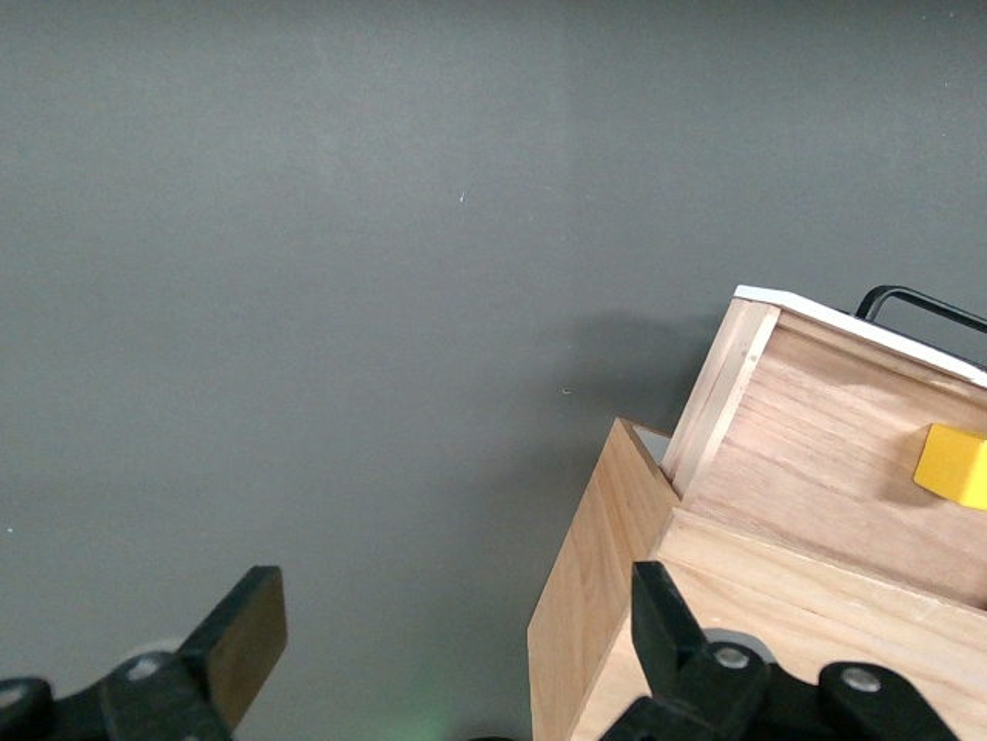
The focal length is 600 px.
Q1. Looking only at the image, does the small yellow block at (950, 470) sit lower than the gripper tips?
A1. No.

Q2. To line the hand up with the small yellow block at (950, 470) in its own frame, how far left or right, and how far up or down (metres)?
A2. Move 0.332 metres right and 0.027 metres down.

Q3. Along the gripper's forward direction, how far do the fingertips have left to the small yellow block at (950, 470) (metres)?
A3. Approximately 0.257 metres.

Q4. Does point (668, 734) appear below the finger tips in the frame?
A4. Yes.

